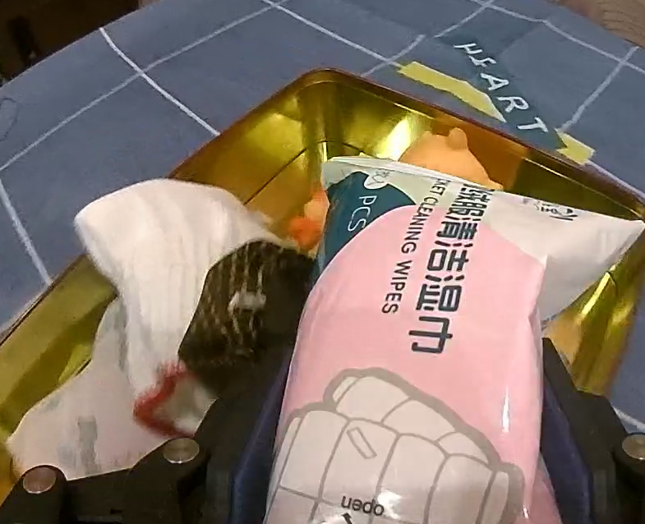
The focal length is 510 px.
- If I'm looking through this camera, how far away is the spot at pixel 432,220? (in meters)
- 0.103m
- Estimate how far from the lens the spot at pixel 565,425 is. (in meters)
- 0.078m
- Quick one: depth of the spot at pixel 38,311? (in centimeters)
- 16.2cm
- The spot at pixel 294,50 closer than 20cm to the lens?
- no
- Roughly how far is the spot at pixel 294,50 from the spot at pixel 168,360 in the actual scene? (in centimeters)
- 26.0cm
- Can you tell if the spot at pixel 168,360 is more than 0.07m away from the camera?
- yes
